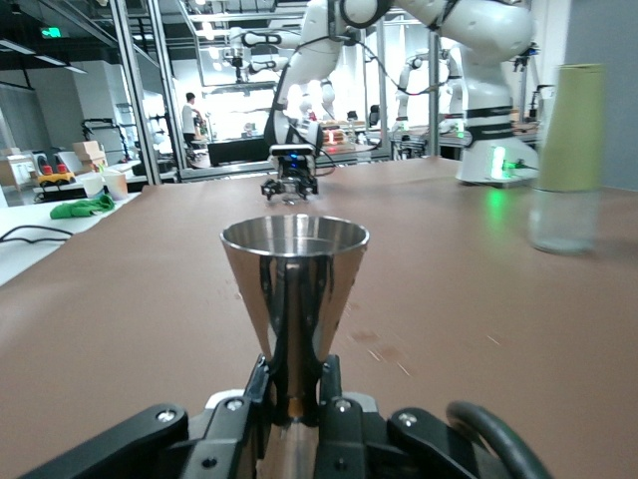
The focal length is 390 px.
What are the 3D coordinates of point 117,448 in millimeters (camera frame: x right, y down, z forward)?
(-52, 51, 96)

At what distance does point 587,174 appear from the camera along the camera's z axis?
477 mm

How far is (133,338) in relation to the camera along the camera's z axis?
1.293ft

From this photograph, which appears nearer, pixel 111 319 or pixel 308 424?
pixel 308 424

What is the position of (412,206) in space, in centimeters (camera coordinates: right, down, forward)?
(19.6, -8.2, 84.2)

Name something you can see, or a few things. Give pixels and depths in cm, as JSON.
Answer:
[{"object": "steel cup", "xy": [294, 289], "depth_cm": 10.8}]

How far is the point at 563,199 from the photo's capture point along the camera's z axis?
492 millimetres

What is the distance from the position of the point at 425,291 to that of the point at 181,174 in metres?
1.871

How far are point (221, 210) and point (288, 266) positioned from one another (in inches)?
36.07

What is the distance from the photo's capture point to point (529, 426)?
0.799 ft

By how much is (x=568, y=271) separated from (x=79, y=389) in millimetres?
522

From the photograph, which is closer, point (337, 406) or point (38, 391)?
point (337, 406)

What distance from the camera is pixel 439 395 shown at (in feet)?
0.913

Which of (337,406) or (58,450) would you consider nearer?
(337,406)

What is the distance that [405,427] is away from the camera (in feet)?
0.349

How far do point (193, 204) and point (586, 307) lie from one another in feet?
3.177

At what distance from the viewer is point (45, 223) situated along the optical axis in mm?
1060

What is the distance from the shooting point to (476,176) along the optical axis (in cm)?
99.0
